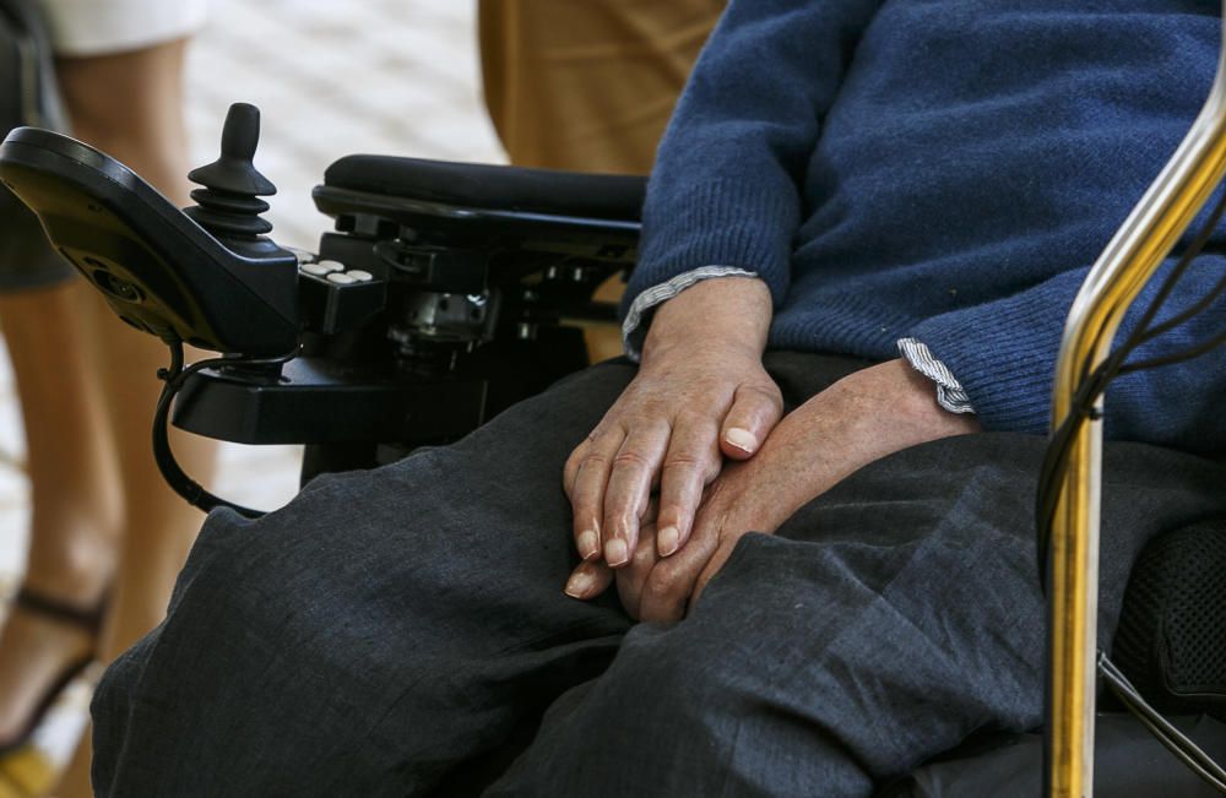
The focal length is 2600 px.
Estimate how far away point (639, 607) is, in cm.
139.3
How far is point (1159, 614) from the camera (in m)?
1.308
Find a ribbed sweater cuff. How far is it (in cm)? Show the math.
Location: (717, 234)
Edge pixels: (641, 247), (797, 221)
Apparent size = √((797 − 641)² + (247 − 221)²) = 158 px
Physical size ≈ 9.6 cm
Depth = focal length × physical size / apparent size = 2600 × 9.6 / 158 = 158.0 cm
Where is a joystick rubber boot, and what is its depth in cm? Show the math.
Location: (233, 182)
Edge pixels: (226, 238), (243, 103)
Apparent size = √((243 − 226)² + (238 − 103)²) = 136 px
Physical size ≈ 7.4 cm
Depth = focal length × physical size / apparent size = 2600 × 7.4 / 136 = 141.5 cm
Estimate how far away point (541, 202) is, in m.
1.575
